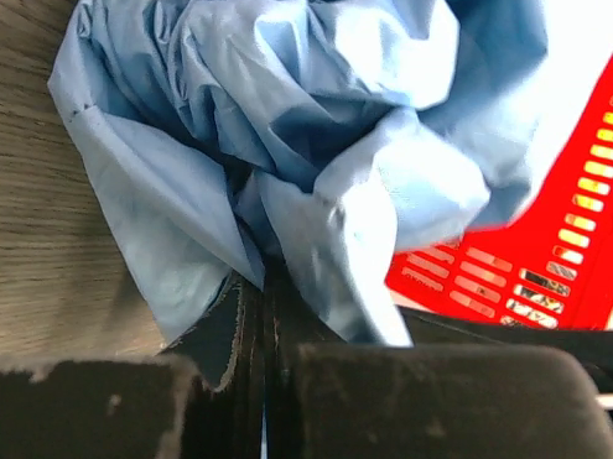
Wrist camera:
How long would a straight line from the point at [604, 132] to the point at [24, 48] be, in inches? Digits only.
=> 18.5
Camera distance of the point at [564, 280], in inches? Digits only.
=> 17.5
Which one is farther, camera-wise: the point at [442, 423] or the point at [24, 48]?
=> point at [24, 48]
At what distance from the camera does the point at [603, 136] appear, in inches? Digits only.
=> 17.4
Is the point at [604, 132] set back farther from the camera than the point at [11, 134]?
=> yes
